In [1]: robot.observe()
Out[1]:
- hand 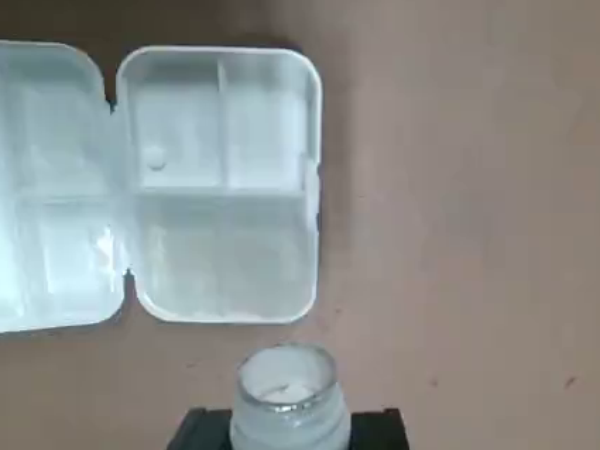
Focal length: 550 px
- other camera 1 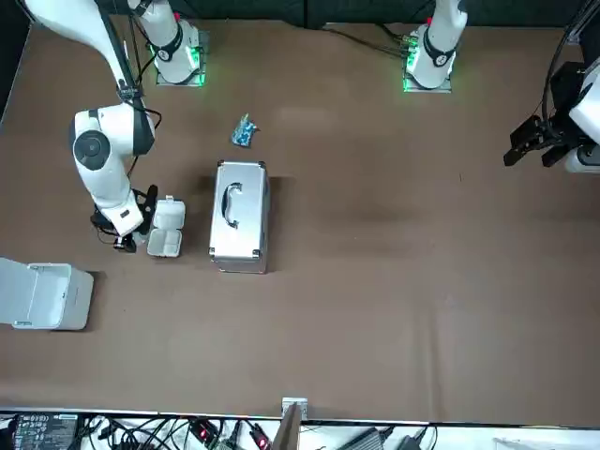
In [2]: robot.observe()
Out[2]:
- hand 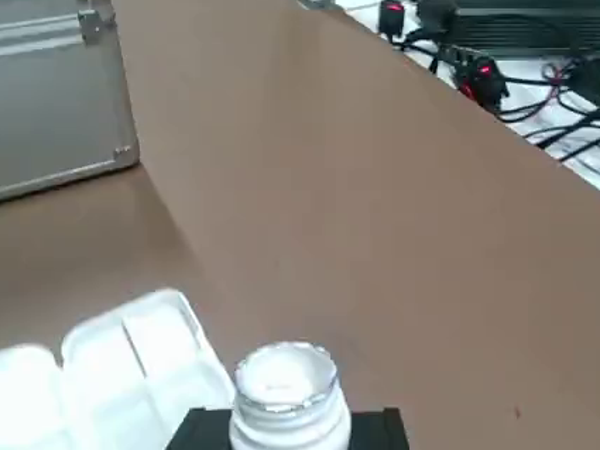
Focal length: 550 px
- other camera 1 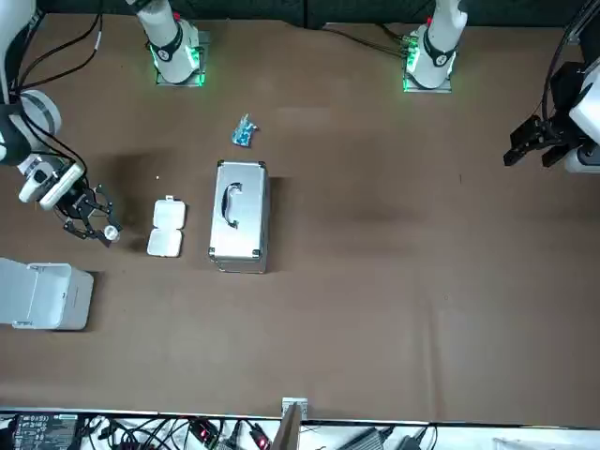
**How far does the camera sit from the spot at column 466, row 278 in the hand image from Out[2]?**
~38.9 cm

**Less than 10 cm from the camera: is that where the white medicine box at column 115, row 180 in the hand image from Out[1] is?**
No

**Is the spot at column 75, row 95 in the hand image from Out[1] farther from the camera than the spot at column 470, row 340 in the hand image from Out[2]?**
No

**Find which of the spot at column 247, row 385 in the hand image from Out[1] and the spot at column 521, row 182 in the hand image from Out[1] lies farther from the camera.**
The spot at column 521, row 182 in the hand image from Out[1]

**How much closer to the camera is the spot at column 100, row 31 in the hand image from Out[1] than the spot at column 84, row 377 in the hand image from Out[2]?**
8.8 cm

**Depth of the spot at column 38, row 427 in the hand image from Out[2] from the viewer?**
~27.8 cm

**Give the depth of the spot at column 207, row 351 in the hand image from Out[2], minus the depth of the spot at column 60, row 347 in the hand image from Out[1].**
5.5 cm

